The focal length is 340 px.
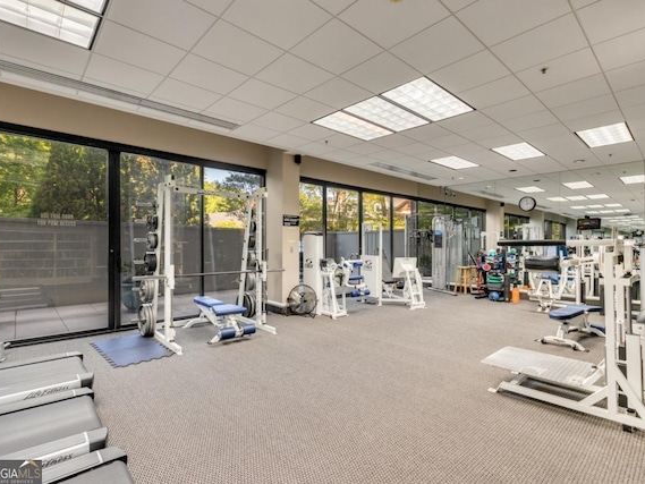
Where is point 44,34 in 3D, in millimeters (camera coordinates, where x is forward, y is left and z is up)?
(2928, 2301, 1722)

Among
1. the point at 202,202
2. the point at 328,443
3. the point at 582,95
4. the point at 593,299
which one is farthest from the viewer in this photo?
the point at 593,299

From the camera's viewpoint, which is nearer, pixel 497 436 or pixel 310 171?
pixel 497 436

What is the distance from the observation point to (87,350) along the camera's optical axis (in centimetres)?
428

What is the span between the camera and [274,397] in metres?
2.97

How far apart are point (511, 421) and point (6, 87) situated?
6.42 metres

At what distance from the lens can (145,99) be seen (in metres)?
4.16

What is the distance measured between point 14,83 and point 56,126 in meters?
0.78

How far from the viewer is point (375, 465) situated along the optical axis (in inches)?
80.4

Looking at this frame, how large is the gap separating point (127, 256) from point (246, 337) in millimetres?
2217

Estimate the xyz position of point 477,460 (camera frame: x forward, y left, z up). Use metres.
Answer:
(2.07, -0.95, -1.33)

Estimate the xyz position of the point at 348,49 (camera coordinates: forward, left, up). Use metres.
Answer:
(2.99, -0.23, 1.68)

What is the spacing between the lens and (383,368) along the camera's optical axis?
11.8ft

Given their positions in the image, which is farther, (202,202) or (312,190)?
(312,190)

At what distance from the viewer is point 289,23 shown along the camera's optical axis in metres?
2.66

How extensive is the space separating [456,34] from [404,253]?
7437mm

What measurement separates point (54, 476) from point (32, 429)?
81 centimetres

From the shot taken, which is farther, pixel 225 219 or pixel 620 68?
pixel 225 219

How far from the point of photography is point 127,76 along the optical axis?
3577 millimetres

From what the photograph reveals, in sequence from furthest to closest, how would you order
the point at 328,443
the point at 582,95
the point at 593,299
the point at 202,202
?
the point at 593,299 → the point at 202,202 → the point at 582,95 → the point at 328,443

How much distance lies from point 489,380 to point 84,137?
230 inches

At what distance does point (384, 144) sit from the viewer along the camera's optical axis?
5827mm

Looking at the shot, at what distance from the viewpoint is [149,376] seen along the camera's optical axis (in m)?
3.47
